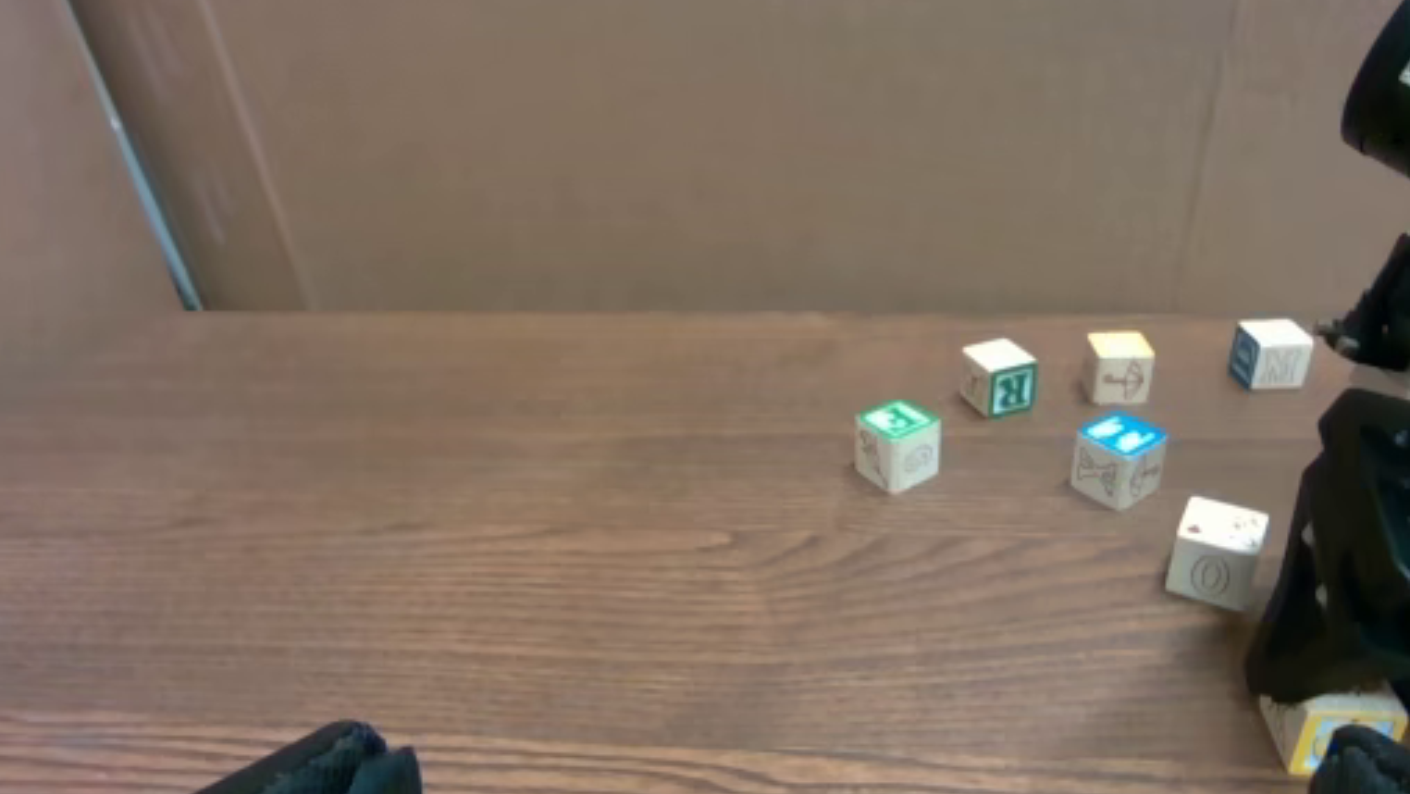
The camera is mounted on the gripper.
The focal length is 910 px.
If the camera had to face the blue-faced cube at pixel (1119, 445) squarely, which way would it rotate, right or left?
right
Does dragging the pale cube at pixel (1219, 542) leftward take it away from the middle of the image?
no
